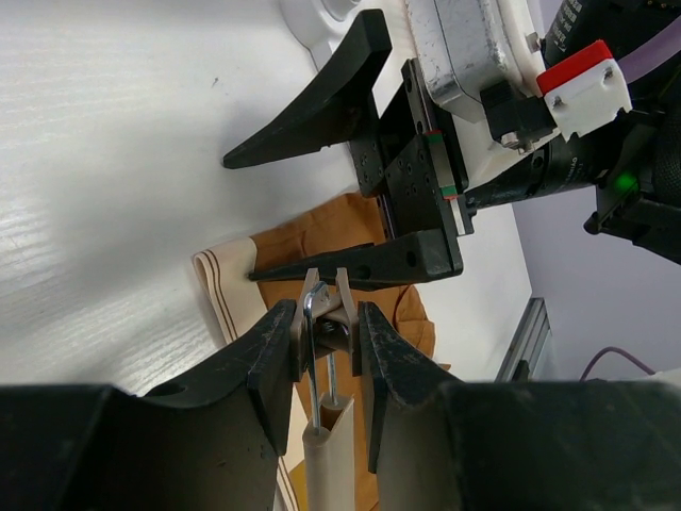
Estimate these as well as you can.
Query: What's the depth to pixel 402,329?
Result: 0.374 m.
Query: Distance from camera to pixel 608,341 minus distance to pixel 433,145: what is it?
Result: 0.605 m.
Query: Looking at this photo, is pixel 294,320 or pixel 554,379 farther from where the picture was taken?
Result: Pixel 554,379.
Query: Is the gap between the camera and pixel 416,464 smaller than 0.03 m? (yes/no)
Result: No.
Query: Range to pixel 276,197?
Result: 0.278 m.
